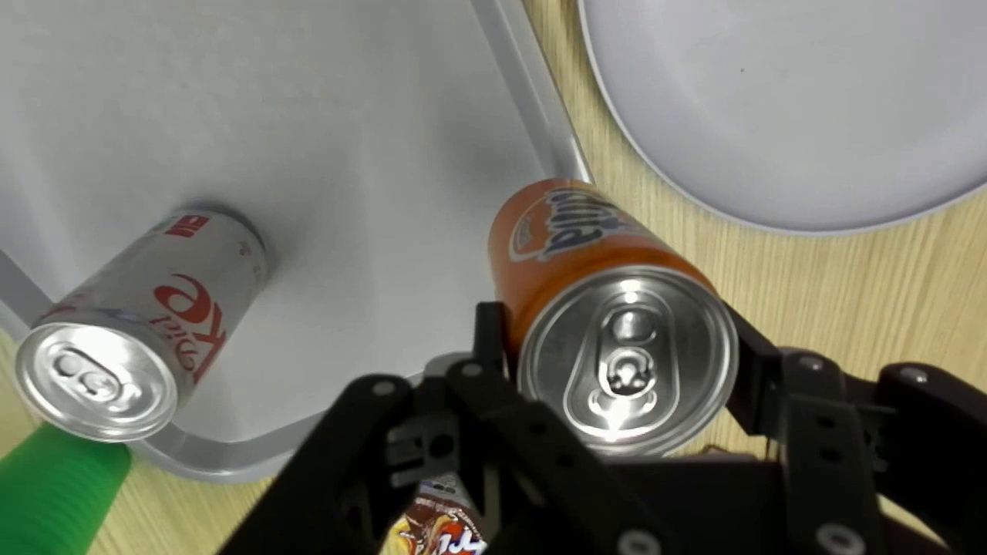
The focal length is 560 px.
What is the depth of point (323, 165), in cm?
27.3
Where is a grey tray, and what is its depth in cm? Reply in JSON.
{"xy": [358, 118], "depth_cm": 26.4}
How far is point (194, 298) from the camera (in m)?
0.22
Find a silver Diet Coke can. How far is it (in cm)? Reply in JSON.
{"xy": [118, 351], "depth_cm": 19.4}
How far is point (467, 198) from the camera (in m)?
0.28
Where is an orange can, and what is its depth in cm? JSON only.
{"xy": [621, 334], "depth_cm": 14.1}
